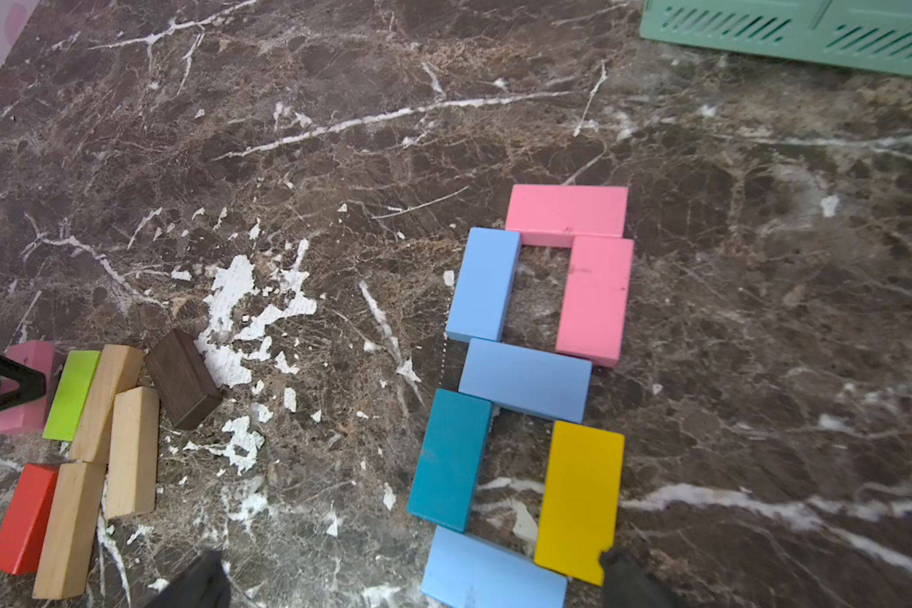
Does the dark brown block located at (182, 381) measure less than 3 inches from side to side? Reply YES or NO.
YES
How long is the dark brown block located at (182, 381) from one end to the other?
2.5 inches
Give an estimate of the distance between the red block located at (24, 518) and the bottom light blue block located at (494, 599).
12.1 inches
